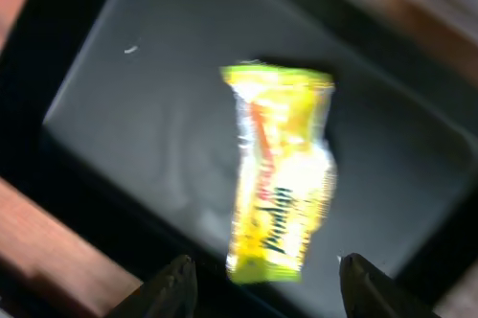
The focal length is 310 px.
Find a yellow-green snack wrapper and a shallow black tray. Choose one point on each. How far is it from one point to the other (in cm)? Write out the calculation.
Yellow-green snack wrapper: at (280, 184), depth ≈ 19.0 cm
Shallow black tray: at (100, 113), depth ≈ 20.6 cm
Offset across the image ≈ 12.8 cm
Depth offset = 20.6 - 19.0 = 1.6 cm
Distance = √(offset across the image² + depth offset²) = √(12.8² + 1.6²) = 12.9 cm
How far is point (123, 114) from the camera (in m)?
0.20
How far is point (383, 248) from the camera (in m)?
0.20
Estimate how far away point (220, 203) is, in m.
0.20
